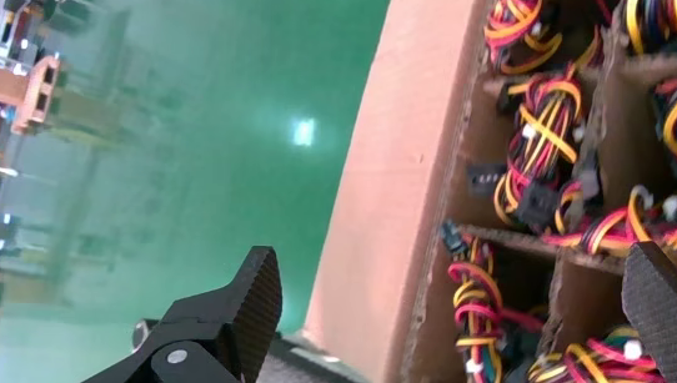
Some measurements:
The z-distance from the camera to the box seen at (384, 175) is 14 inches.
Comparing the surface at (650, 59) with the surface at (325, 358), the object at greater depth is the surface at (325, 358).
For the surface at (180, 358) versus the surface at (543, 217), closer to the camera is the surface at (180, 358).
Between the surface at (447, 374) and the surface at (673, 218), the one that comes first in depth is the surface at (673, 218).
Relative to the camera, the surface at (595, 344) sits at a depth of 8 inches.
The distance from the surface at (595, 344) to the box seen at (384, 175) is 8 inches.
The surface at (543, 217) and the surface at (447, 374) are 5 inches apart.
